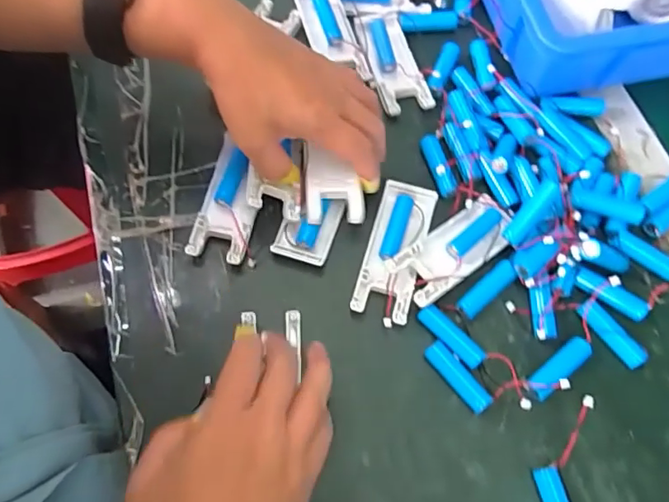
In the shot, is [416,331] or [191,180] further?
[191,180]

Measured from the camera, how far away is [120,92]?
43.0cm

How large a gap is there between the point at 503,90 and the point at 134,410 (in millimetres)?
361

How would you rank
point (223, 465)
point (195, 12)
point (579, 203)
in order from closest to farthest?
point (223, 465)
point (195, 12)
point (579, 203)

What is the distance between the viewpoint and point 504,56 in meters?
0.444

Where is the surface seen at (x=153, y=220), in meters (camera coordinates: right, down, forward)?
(-0.134, -0.023, 0.384)

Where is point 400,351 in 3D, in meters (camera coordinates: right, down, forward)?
(0.045, 0.068, 0.352)

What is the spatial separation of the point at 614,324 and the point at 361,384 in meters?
0.175

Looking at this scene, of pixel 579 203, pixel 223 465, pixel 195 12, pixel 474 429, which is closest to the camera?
pixel 223 465

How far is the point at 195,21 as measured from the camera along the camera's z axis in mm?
305

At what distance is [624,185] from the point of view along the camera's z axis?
39.1 cm

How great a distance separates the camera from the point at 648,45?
36.8cm

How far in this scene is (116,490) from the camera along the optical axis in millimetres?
324

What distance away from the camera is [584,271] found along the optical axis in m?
0.367

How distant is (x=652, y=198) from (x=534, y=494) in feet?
0.757

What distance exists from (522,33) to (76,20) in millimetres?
312

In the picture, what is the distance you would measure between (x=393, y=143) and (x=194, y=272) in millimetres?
189

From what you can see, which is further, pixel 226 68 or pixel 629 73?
pixel 629 73

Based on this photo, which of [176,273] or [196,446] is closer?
[196,446]

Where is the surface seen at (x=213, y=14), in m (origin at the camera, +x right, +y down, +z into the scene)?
(-0.072, -0.140, 0.309)

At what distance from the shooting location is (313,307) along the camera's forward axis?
365 millimetres

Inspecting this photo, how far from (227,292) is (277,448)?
0.134 m

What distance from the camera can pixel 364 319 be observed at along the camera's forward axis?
36.0 cm
